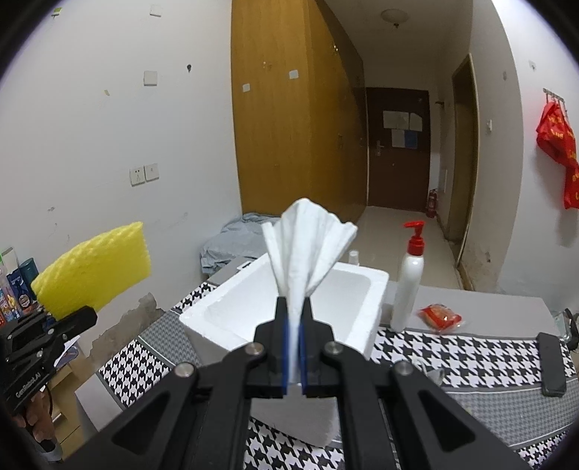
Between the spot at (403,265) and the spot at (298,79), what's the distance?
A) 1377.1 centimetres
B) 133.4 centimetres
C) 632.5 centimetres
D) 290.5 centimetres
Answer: B
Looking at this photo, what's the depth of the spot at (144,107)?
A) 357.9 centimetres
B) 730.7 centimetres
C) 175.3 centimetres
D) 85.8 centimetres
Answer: D
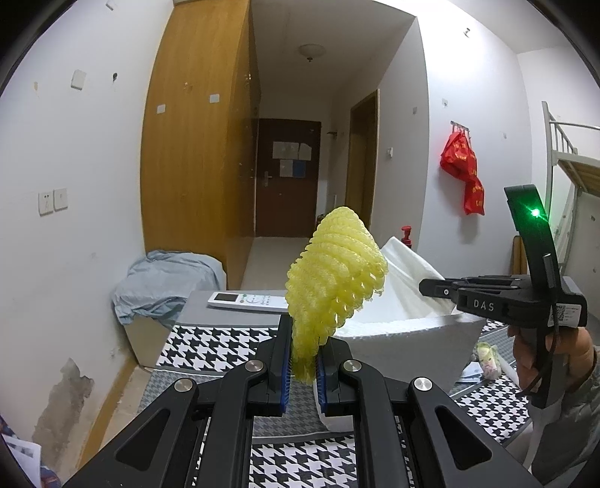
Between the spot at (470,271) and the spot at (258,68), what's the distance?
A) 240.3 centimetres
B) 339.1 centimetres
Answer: B
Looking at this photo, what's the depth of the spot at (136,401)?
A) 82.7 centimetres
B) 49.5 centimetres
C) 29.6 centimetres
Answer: A
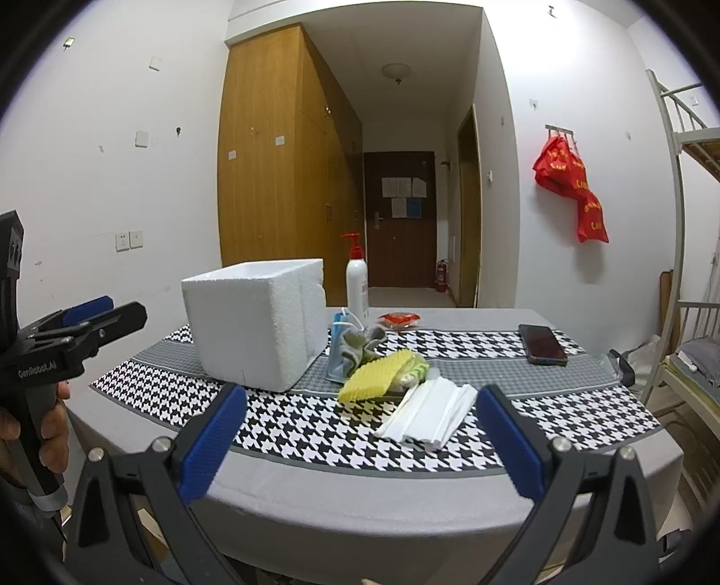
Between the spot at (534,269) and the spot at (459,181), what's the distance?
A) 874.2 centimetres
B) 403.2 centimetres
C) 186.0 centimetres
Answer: C
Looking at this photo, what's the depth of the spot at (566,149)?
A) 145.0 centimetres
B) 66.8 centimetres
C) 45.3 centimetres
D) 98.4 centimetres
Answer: D
